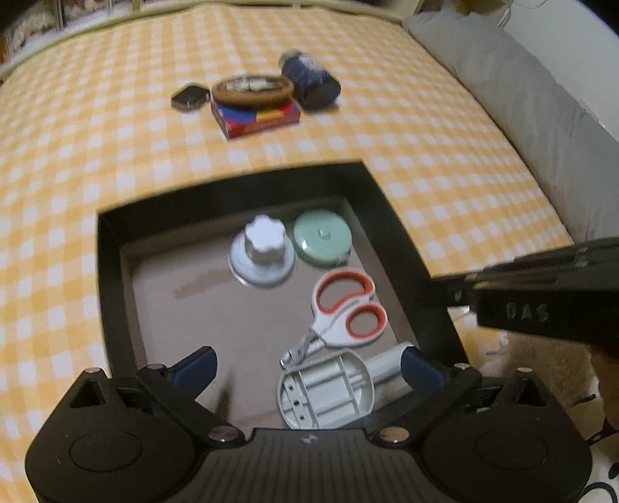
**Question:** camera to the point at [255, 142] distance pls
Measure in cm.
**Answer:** 27.8 cm.

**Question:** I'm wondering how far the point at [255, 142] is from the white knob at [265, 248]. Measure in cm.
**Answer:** 15.2 cm.

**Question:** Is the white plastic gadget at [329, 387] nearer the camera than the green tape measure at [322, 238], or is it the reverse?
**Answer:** The white plastic gadget.

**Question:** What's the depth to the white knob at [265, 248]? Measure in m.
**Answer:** 0.195 m.

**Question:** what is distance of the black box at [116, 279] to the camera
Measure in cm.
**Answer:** 16.0 cm.

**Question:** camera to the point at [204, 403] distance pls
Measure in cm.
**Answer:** 17.7 cm.

